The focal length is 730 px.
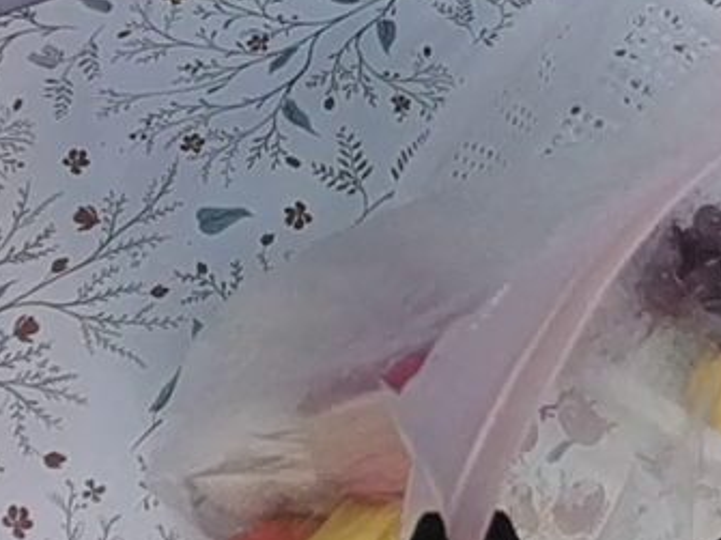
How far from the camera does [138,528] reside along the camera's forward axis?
0.355 m

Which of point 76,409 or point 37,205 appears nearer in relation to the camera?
point 76,409

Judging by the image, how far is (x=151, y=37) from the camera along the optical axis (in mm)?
468

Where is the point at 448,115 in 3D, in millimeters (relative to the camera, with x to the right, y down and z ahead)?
(58, -102, 472)

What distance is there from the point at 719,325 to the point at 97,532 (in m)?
0.346

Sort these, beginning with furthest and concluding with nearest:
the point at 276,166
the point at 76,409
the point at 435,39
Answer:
1. the point at 435,39
2. the point at 276,166
3. the point at 76,409

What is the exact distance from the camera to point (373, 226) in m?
0.426

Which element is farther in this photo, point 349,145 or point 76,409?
point 349,145

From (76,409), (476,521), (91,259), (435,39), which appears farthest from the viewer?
(435,39)

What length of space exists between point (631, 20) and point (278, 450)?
0.335 metres

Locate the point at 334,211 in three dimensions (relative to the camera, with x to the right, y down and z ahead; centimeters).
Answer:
(-1.5, -3.4, 43.6)

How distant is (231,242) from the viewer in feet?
1.382

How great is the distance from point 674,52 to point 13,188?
425 millimetres

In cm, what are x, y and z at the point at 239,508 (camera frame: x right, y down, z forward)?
(-6.3, 12.3, 36.3)

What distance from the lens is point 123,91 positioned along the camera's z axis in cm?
45.0

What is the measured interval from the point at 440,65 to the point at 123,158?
0.725 ft

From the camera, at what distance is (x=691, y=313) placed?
37.3cm

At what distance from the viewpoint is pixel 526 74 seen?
17.04 inches

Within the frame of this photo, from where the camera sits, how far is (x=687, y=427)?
1.160 ft

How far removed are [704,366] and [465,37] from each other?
0.933 ft

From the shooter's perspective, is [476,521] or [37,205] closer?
[476,521]

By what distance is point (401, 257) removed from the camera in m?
0.414

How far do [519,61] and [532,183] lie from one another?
7.8 cm
